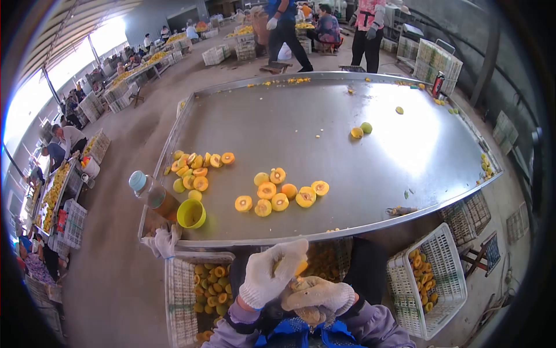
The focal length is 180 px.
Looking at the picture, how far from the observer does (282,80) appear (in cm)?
114.2

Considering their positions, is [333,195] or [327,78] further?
[327,78]

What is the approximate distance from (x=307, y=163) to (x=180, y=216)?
53.7 cm

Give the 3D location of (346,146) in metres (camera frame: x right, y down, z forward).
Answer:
(0.332, -0.118, 0.747)

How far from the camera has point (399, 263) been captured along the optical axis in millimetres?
577

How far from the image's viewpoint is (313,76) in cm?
112.2

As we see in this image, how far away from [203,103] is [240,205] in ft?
2.820

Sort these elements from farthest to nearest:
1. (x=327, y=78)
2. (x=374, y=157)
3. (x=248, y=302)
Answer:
(x=327, y=78) → (x=374, y=157) → (x=248, y=302)

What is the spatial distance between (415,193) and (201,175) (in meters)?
0.916

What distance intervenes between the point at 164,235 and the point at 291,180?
52.5 centimetres

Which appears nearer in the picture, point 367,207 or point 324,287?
point 324,287

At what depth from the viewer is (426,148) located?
692mm

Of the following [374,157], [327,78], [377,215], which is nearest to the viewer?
[377,215]

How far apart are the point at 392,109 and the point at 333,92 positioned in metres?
0.415

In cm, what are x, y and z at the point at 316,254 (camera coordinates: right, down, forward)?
(22.5, 41.9, 82.7)

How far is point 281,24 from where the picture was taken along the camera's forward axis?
1.437 metres

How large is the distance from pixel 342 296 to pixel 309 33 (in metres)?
3.442

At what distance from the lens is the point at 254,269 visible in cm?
24.2

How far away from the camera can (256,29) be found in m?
2.276

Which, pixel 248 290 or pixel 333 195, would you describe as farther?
pixel 333 195

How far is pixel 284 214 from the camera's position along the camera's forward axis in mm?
605

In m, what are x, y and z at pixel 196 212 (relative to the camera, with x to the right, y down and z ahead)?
(-0.290, 0.153, 0.620)

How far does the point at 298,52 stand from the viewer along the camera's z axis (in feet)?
6.015
